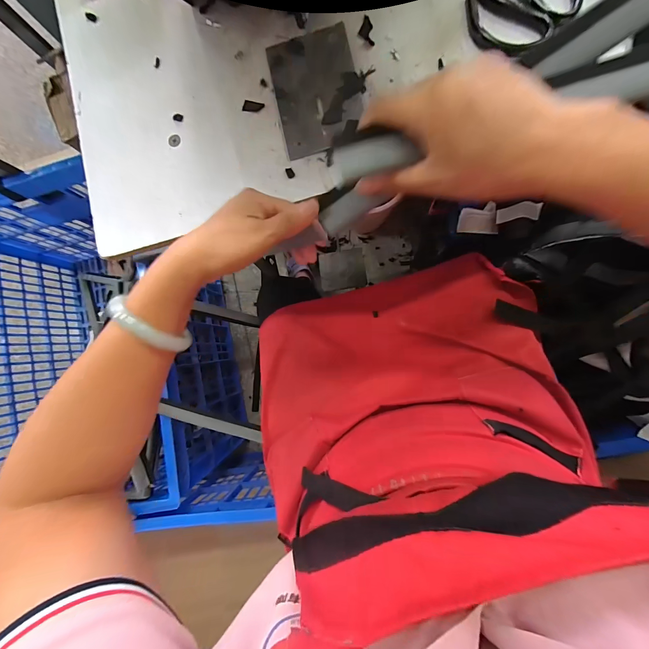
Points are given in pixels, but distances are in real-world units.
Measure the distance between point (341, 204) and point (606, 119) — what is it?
0.549ft

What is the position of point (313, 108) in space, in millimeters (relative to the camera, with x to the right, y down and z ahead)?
(-12, -242, 327)

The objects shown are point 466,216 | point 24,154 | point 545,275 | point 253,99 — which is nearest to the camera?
point 253,99

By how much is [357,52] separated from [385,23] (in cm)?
4.5

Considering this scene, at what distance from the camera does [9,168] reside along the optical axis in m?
0.718

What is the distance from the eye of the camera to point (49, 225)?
89.9cm

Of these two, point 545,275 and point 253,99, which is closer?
point 253,99

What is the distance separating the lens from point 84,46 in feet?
1.234

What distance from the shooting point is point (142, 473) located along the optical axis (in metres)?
0.580

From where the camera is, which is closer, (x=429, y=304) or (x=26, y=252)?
(x=429, y=304)

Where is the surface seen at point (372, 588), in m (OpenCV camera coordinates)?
(0.029, 0.158, 0.175)

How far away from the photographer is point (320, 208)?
0.254 meters

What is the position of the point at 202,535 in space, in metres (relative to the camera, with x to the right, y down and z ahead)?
(-0.403, 0.694, 0.962)

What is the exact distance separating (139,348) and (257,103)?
0.304 metres

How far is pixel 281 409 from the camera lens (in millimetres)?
454

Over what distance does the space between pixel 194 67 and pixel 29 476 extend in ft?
1.471

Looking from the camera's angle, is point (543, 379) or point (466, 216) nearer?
point (543, 379)

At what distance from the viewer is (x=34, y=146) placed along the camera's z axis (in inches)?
47.73

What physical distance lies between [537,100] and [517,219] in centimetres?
37.8

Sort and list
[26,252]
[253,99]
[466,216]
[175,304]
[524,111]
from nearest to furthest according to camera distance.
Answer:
[524,111], [175,304], [253,99], [466,216], [26,252]

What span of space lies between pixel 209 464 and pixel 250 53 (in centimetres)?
83.1

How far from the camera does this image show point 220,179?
337 millimetres

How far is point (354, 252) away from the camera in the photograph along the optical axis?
81.9 centimetres
